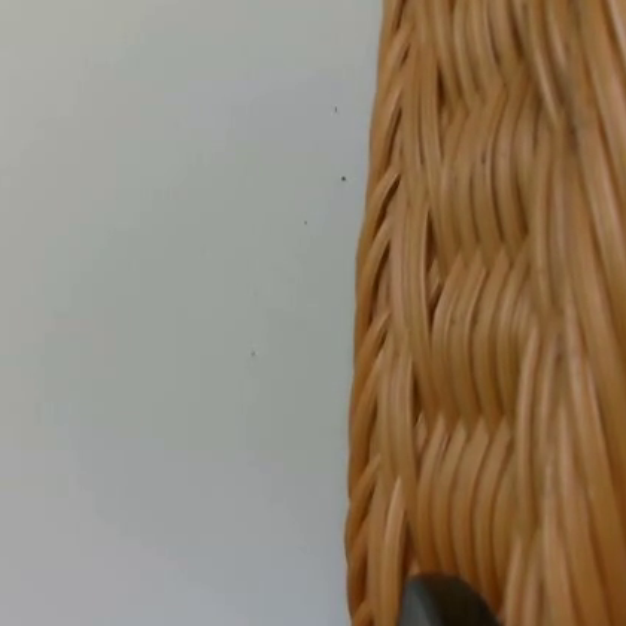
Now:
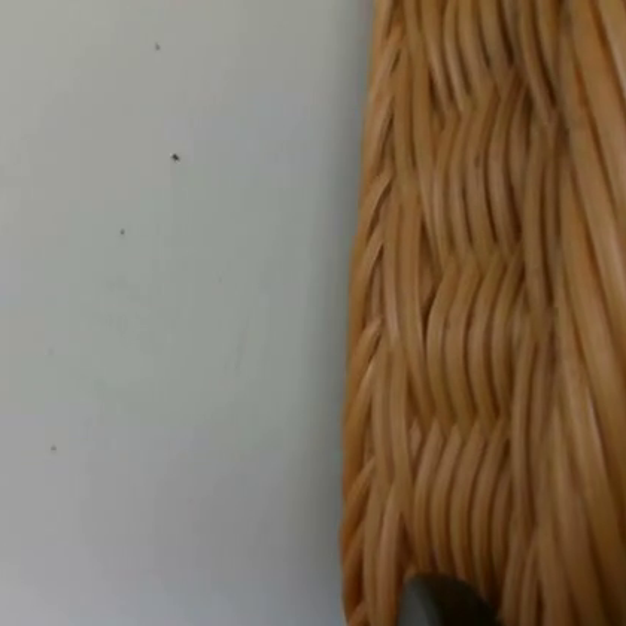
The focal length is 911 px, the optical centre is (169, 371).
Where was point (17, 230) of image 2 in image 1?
[241, 215]
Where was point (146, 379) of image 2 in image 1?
[320, 320]
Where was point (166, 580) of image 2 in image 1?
[328, 458]
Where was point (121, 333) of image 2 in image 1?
[304, 287]
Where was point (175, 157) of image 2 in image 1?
[345, 176]
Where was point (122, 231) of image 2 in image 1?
[308, 221]
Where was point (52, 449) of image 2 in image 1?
[256, 357]
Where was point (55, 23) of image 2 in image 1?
[272, 90]
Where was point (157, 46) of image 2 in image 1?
[336, 106]
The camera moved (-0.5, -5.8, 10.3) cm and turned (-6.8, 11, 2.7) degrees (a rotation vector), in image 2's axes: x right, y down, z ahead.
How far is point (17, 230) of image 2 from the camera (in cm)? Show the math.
Same point in image 1: (241, 215)
Lens distortion: small
Without the rotation = (241, 215) rotated by (6.8, -11, -2.7) degrees = (55, 101)
Parallax in y = 101 - 230 = -129 px
Pixels from centre = 101 - 371 = -270 px
Depth = (focal length * move down - pixels from centre * move ahead) / parallax = (911 * (-5.8) - (-270) * 10.3) / (-129) = (-5283.8 - (-2781)) / (-129) = -2502.8 / (-129) = 19.4 cm
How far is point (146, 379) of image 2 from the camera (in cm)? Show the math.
Same point in image 1: (320, 320)
Lens distortion: small
Without the rotation = (320, 320) rotated by (6.8, -11, -2.7) degrees = (139, 208)
Parallax in y = 208 - 379 = -171 px
Pixels from centre = 208 - 371 = -163 px
Depth = (focal length * move down - pixels from centre * move ahead) / parallax = (911 * (-5.8) - (-163) * 10.3) / (-171) = (-5283.8 - (-1678.9)) / (-171) = -3604.9 / (-171) = 21.1 cm
